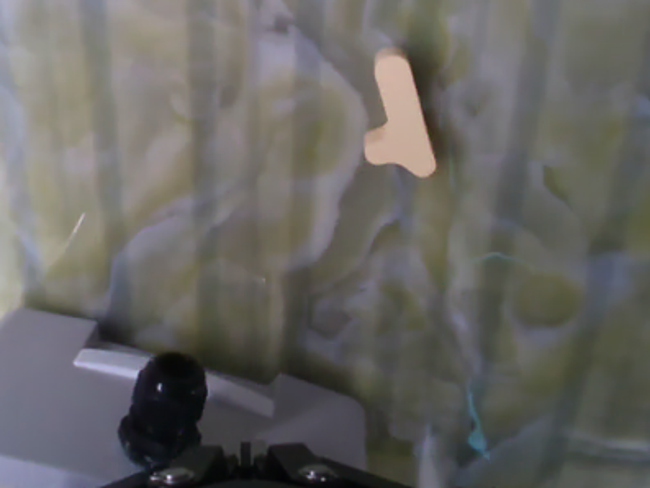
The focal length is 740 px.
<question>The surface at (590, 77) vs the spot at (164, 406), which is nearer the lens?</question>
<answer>spot at (164, 406)</answer>
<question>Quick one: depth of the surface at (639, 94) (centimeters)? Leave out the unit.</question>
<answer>27.5</answer>
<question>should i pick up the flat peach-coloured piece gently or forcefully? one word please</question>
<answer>gently</answer>
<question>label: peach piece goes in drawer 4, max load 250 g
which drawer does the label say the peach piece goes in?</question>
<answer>drawer 4</answer>
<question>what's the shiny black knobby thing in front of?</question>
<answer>a grey object with a pale strip</answer>
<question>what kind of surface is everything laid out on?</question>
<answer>it's a greenish-yellow and grey surface with a swirly, marbled pattern.</answer>
